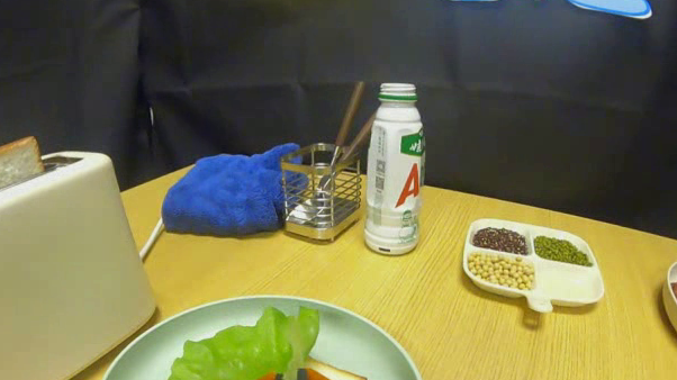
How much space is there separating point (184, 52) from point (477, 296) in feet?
2.928

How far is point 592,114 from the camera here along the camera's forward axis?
46.3 cm

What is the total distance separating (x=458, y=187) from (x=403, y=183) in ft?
0.933

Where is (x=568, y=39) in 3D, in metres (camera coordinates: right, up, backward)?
(0.361, 0.276, -0.440)

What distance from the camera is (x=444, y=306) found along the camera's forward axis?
31.6 centimetres

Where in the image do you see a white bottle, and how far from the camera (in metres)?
(395,172), 0.375 metres

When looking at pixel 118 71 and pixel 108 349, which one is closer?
pixel 108 349

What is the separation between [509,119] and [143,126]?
0.985 metres

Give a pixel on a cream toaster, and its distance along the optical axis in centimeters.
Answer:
(12, 296), 14.9 centimeters

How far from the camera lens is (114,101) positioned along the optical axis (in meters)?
0.899

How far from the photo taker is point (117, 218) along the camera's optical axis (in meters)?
0.228

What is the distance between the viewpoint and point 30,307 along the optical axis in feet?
0.527

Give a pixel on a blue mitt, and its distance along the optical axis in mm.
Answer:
(228, 195), 443 mm

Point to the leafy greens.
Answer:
[220, 363]

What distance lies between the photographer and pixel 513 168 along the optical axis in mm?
562

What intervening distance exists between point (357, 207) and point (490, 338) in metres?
0.257

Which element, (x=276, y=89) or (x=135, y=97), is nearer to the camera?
(x=276, y=89)

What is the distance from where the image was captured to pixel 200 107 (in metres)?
0.862

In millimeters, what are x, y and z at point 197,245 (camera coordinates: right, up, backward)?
(-175, -77, -429)

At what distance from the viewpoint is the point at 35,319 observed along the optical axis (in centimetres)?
16.3

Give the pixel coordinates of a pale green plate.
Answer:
(400,363)

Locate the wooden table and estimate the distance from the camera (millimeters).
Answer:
[462,341], 267 millimeters

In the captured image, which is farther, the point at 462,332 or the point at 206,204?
the point at 206,204
